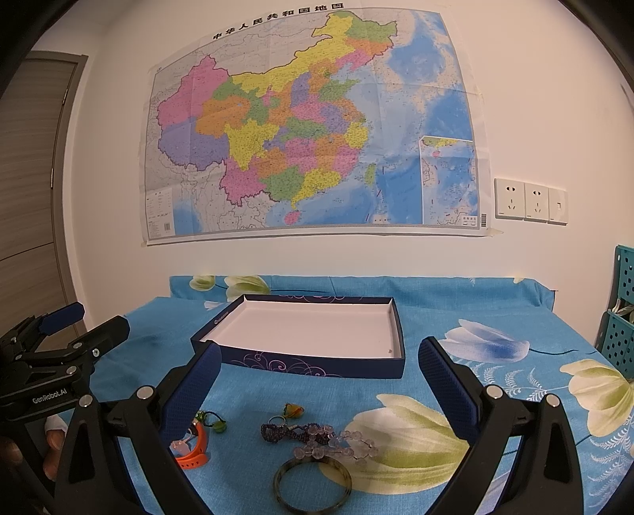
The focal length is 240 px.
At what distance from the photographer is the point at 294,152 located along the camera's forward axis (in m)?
0.473

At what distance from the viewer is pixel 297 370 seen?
28.6 centimetres

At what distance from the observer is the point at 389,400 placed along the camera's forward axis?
0.758ft

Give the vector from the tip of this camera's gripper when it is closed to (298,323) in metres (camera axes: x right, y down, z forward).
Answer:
(-0.037, 0.050, 0.287)

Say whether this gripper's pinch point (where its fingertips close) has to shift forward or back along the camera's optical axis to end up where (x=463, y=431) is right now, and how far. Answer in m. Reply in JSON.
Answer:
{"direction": "back", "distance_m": 0.070}

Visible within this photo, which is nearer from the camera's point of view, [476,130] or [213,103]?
[476,130]

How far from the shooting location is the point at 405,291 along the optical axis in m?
0.480

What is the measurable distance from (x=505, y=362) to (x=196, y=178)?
2.443ft

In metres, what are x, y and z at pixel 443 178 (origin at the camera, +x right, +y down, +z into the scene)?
(0.258, -0.197, 0.427)

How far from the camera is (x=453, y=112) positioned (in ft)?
1.236

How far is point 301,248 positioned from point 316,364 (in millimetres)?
305

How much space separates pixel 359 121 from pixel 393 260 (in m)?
0.304

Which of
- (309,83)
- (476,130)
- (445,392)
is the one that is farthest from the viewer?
(309,83)

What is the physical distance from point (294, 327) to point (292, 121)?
1.394ft

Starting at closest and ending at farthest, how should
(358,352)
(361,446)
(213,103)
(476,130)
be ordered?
1. (361,446)
2. (358,352)
3. (476,130)
4. (213,103)

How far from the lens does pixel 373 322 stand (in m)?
0.403

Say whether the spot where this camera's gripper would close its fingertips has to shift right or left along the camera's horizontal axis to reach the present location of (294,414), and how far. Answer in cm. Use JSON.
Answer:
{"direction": "left", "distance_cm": 2.6}

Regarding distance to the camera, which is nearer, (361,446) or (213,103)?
(361,446)

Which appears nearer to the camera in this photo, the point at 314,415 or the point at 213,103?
the point at 314,415

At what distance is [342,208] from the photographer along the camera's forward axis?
489 mm

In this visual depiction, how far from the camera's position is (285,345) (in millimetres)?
353

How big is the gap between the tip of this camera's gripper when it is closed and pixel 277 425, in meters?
0.143

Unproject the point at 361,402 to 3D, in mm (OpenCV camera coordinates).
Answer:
(47, 138, 233)

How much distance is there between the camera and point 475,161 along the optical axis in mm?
398

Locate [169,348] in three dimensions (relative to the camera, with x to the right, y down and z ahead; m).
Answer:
(-0.248, 0.123, 0.336)

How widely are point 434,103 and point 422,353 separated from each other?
0.528 meters

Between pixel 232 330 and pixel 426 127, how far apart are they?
0.552 m
